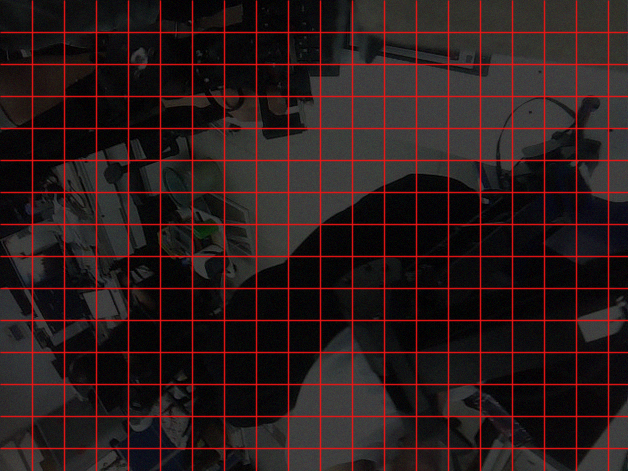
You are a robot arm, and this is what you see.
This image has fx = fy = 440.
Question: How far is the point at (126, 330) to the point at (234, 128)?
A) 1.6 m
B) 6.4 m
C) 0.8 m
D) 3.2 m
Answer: A

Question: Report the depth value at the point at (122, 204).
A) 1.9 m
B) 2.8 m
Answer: B

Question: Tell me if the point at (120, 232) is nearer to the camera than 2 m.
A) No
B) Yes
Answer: A

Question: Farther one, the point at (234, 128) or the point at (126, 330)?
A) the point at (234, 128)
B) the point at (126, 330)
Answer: B

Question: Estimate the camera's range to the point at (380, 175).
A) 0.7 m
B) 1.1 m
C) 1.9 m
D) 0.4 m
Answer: C

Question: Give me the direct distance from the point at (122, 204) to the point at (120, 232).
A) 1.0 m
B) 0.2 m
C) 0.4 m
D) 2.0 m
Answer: B

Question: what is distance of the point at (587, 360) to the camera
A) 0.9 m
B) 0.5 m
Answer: A

